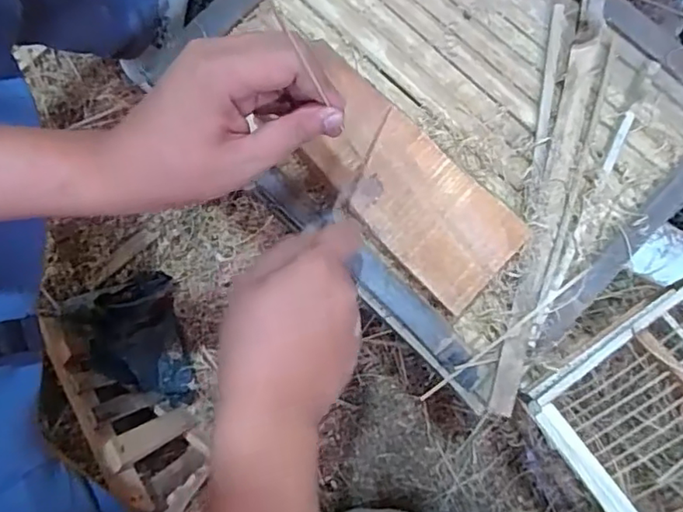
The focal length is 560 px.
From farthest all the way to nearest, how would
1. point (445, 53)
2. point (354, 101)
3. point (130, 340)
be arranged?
point (130, 340) > point (445, 53) > point (354, 101)

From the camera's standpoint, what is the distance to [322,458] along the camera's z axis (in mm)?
774

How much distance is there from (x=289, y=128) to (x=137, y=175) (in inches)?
3.33

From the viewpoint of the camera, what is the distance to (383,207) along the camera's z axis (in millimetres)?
428

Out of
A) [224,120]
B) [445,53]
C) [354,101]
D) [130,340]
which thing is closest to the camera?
[224,120]

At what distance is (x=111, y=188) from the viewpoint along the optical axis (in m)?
0.303

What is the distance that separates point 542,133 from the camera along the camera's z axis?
1.479ft

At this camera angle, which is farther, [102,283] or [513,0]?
[102,283]

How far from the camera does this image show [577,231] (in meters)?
0.439

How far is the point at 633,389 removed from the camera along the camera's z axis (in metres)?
0.738

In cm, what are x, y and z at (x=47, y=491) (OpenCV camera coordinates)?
(-19.7, 15.6, 40.8)

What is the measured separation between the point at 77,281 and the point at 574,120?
65.4 centimetres

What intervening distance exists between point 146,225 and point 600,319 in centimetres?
63.3

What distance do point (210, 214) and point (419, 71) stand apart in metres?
0.407

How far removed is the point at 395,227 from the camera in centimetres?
42.5

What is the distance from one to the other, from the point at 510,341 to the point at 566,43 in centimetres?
25.6

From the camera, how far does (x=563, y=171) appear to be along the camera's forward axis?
43.9 cm

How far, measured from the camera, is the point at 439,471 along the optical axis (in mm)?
771

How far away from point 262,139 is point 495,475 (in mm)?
630

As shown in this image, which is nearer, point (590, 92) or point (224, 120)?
point (224, 120)

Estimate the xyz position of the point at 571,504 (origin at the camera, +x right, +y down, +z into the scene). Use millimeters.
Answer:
(299, 319, 743)

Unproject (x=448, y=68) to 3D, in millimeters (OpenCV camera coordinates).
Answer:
(93, -163, 470)

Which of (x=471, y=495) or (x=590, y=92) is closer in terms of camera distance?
(x=590, y=92)
